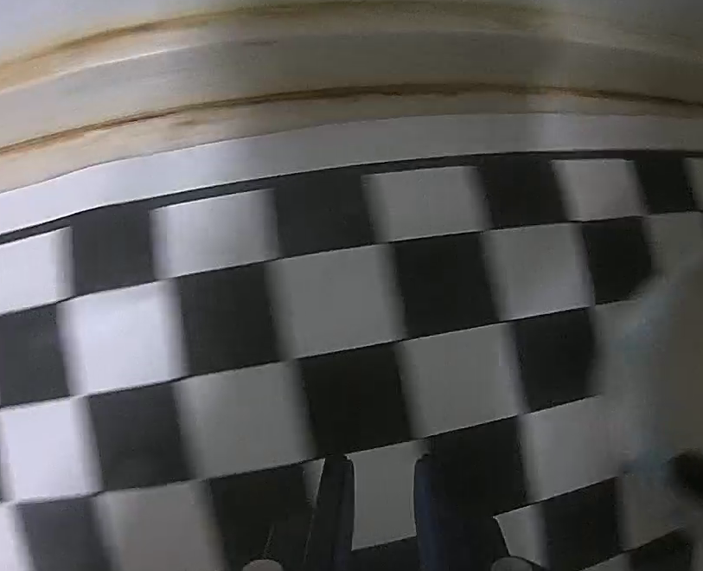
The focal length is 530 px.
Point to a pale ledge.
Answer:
[202, 81]

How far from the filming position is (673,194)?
25.1 centimetres

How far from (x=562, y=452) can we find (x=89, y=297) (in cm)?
21.7

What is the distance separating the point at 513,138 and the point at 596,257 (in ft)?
0.231

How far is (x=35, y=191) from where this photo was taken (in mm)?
208

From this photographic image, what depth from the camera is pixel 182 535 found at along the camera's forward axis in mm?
189

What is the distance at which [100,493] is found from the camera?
0.187 meters

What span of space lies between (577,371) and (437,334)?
0.228 ft

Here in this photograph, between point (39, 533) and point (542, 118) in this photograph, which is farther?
point (542, 118)

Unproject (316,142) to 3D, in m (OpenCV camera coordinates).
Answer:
(-0.016, -0.064, 0.228)

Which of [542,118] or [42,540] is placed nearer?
[42,540]

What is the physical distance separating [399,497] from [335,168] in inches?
5.59

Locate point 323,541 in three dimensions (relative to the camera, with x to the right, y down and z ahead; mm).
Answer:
(-5, 44, 84)

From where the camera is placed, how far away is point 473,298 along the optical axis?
22.3cm

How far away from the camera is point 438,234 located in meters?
0.227

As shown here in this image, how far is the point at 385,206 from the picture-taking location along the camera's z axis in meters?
0.226

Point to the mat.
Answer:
(116, 393)

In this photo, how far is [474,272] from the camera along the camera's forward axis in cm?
22.6
